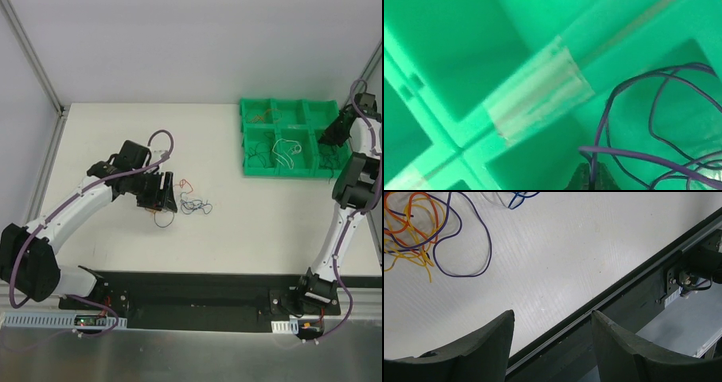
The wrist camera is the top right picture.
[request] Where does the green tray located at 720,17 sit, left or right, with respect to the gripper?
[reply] Right!
